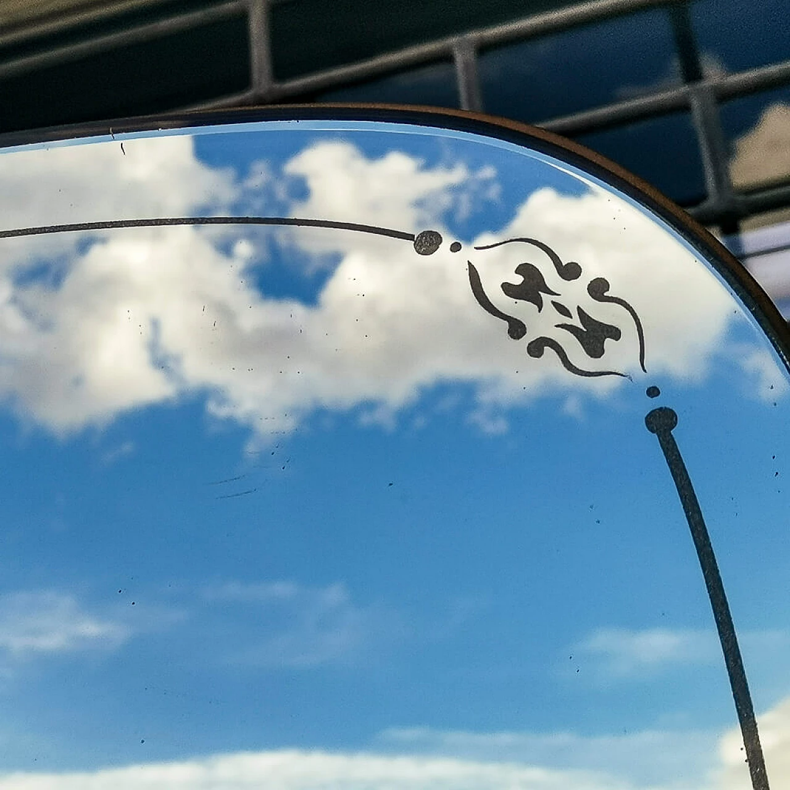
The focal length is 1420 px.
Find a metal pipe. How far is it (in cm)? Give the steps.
Location: (468, 75)
Edges: (461, 38), (474, 110)
Apparent size = sqrt((474 - 461)**2 + (110 - 38)**2) = 73 px
Actual size ~ 7.2 cm
Depth = focal length * actual size / apparent size = 1420 * 7.2 / 73 = 140.1 cm
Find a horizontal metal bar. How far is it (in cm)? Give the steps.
Location: (621, 112)
Edges: (537, 124), (689, 96)
Apparent size = sqrt((689 - 537)**2 + (124 - 96)**2) = 155 px
Actual size ~ 14.5 cm
Depth = focal length * actual size / apparent size = 1420 * 14.5 / 155 = 132.8 cm
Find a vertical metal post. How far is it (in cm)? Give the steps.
Location: (714, 155)
Edges: (698, 84), (730, 232)
Apparent size = sqrt((730 - 698)**2 + (232 - 84)**2) = 151 px
Actual size ~ 13.9 cm
Depth = focal length * actual size / apparent size = 1420 * 13.9 / 151 = 130.7 cm
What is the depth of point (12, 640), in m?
1.108
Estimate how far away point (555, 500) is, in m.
1.058
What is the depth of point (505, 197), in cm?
110.4
